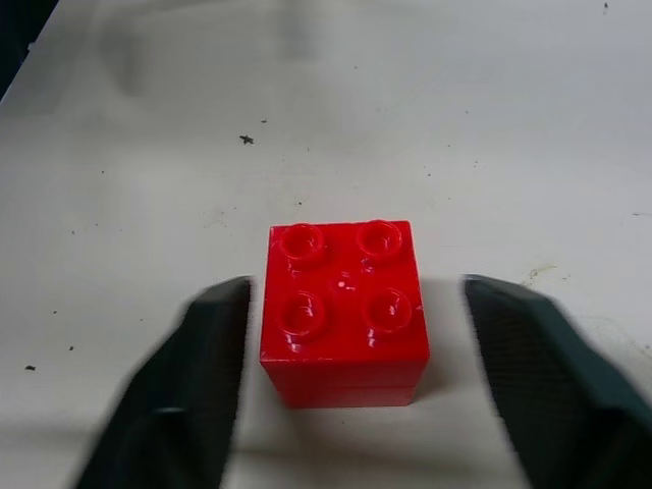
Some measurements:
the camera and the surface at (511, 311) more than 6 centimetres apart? Yes.
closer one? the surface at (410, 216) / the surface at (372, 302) The surface at (372, 302).
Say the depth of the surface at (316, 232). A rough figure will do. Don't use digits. Nine centimetres.
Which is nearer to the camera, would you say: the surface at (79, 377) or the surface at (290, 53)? The surface at (79, 377).
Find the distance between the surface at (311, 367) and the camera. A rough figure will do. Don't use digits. Eight centimetres.
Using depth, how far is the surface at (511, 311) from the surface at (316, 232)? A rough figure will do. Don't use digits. Four centimetres.
